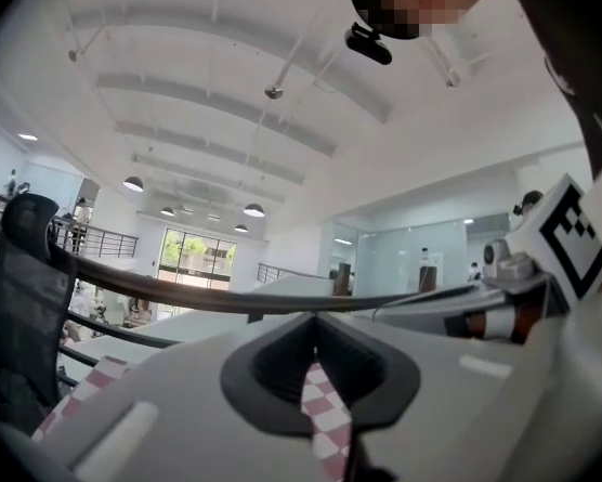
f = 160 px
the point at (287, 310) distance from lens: 2.1 feet
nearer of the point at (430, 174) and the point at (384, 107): The point at (430, 174)
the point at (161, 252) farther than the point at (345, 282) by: 8.5 feet
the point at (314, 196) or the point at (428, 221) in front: The point at (428, 221)
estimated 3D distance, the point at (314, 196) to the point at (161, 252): 19.4 feet
